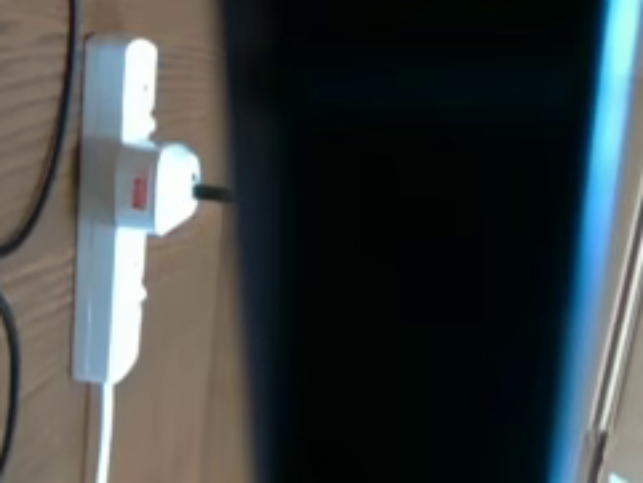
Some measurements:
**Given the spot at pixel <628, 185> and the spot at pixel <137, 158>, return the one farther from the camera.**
spot at pixel <628, 185>

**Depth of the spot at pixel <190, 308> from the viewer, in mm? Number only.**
828

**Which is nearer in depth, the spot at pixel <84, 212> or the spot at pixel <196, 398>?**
spot at pixel <84, 212>

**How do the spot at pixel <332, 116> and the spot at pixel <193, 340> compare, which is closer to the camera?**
spot at pixel <332, 116>

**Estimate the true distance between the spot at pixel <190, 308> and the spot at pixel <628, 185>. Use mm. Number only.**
465

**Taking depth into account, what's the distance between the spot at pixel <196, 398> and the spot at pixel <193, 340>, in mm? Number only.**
84

